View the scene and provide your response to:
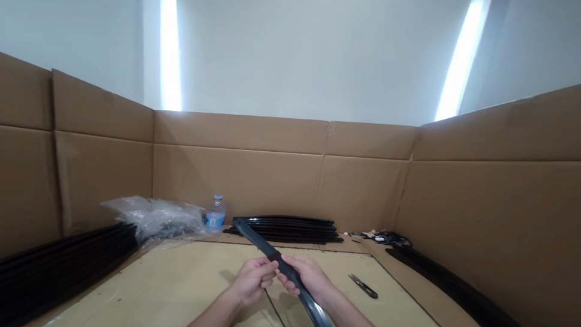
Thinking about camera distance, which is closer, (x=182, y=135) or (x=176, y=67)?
(x=182, y=135)

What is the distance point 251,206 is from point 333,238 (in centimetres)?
37.9

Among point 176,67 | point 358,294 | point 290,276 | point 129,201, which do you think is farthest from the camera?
point 176,67

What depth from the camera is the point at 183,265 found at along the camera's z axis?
18.13 inches

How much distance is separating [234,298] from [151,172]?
755 mm

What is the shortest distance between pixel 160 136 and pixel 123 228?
0.486 m

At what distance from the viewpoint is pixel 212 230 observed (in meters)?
0.676

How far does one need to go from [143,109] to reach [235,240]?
2.410ft

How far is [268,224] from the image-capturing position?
0.736m

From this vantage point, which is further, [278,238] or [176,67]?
[176,67]

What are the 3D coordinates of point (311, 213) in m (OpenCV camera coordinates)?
(0.094, 0.297, 0.825)

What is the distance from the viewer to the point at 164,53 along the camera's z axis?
3.039 feet

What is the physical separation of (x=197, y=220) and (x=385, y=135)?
2.852ft

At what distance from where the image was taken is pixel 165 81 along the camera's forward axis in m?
0.933

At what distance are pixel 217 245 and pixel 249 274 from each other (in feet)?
1.090

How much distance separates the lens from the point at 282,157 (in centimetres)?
79.6

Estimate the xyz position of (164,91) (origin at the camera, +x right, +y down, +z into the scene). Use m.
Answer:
(-0.616, -0.466, 0.930)

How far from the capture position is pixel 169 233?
58.7 cm

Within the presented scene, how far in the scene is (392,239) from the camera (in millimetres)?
786

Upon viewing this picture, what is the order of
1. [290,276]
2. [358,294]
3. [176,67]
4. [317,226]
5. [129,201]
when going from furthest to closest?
[176,67] → [317,226] → [129,201] → [358,294] → [290,276]

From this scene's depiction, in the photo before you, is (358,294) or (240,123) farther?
(240,123)

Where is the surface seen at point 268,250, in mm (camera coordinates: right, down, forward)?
(-47, 241, 371)

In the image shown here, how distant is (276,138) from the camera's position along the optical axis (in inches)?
31.21
